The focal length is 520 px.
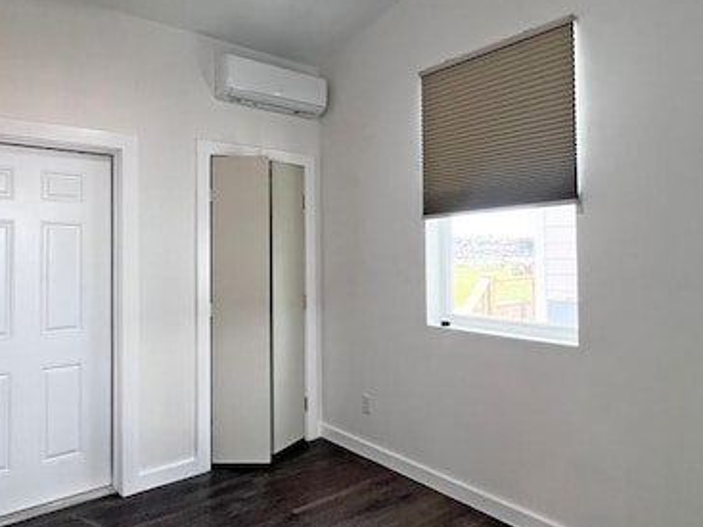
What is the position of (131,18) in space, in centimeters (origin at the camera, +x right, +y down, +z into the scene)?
(-125, -139, 279)

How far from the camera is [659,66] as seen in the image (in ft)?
6.90

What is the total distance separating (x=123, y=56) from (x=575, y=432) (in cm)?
296

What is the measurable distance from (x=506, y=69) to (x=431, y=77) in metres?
0.48

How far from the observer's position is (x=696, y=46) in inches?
79.2

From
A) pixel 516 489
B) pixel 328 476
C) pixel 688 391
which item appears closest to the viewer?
pixel 688 391

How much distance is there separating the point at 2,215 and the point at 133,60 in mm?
1091

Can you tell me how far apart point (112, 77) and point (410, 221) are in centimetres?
187

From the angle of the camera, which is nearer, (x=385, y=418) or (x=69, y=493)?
(x=69, y=493)

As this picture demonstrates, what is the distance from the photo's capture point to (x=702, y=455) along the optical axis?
2.08 m

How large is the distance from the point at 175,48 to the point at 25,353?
6.18 feet

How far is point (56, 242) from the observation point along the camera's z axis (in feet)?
8.73

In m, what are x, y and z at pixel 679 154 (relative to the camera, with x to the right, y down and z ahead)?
(1.24, -0.43, 2.08)

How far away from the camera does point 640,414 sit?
87.9 inches

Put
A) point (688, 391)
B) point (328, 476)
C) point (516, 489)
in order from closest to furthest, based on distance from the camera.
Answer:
point (688, 391)
point (516, 489)
point (328, 476)

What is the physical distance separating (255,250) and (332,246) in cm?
60

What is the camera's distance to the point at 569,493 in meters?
2.46

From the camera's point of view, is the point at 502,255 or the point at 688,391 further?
the point at 502,255

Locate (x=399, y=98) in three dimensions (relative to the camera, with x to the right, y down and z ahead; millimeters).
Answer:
(277, -1011, 3147)

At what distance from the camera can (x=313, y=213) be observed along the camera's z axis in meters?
3.67

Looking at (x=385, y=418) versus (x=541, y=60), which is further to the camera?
(x=385, y=418)

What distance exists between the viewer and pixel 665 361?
2156 mm

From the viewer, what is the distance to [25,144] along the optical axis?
98.8 inches
